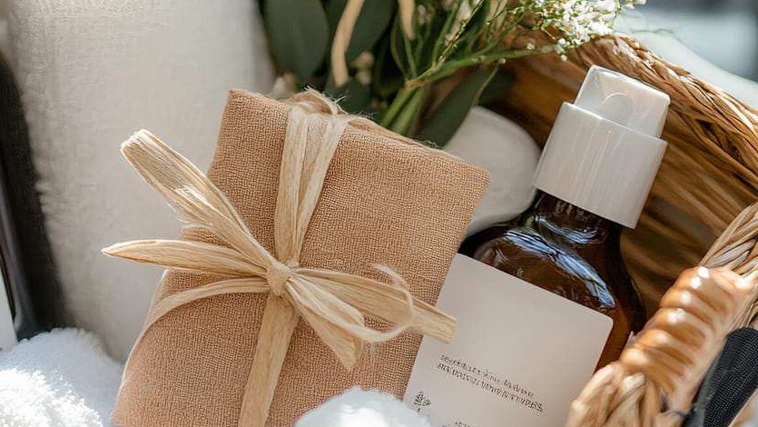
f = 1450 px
**Question:** Teleop here, how wide is the white flip-top cap so I can set the jaws? I need it in centimeters. Round it.
**Answer:** My estimate is 4 cm.

**Question:** Is the raffia bow small enough across to fit a 18 cm opening? (Y/N)
**Answer:** Y

**Question:** Give me the range from the camera to the raffia bow. I need it in centimeters. Round it.
**Answer:** Roughly 49 cm from the viewpoint.

**Question:** Is it the white fabric towel at (x=125, y=45) or the amber glass bottle at (x=586, y=203) that's farther from the camera?
**Answer:** That's the white fabric towel.

**Question:** Could you estimate how far the white flip-top cap is from the camera? I need it in centimeters. Round it.
**Answer:** About 50 cm from the camera.

